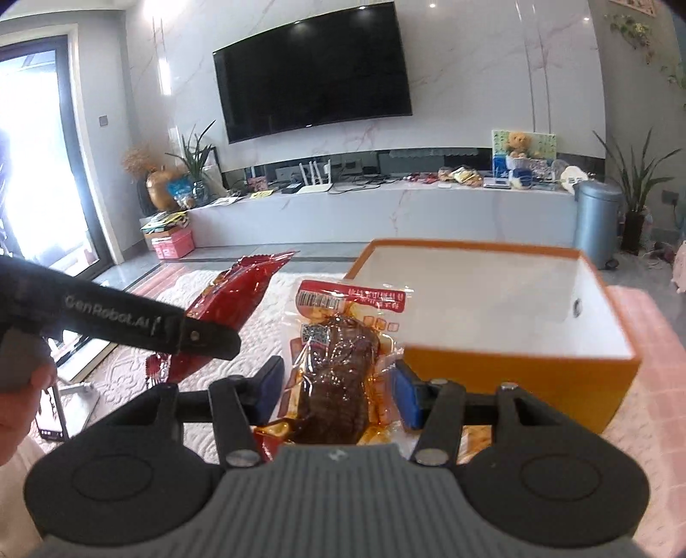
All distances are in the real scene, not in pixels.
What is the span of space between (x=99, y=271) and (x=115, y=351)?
8.218 feet

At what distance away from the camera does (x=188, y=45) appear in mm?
1650

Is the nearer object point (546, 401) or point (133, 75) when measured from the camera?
point (546, 401)

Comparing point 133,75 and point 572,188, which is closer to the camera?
point 572,188

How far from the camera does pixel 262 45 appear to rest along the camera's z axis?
1.498m

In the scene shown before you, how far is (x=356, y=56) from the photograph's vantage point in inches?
55.35

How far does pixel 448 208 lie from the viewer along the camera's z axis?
155.5 centimetres

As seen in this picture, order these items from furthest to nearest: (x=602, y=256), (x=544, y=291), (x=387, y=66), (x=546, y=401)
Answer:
1. (x=387, y=66)
2. (x=602, y=256)
3. (x=544, y=291)
4. (x=546, y=401)

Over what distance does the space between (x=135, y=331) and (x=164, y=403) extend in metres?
0.055

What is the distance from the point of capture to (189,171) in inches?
81.56

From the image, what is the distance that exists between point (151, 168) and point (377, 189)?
1.864 m

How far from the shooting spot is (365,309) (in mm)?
164

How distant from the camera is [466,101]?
1441mm

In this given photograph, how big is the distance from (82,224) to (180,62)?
5.296 ft

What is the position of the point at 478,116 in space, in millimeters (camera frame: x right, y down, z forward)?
(766, -943, 1468)

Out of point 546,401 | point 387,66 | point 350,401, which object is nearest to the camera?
point 350,401

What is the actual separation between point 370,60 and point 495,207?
3.346 ft

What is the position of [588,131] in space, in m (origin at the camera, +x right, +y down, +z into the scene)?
(1.423, -0.894, 1.244)

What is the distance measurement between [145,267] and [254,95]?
1468 millimetres

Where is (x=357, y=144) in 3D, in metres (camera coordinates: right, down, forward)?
(0.109, -0.854, 1.780)

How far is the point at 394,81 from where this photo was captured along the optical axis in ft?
4.688

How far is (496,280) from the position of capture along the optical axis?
1.272 ft

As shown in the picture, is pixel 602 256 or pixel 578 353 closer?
pixel 578 353
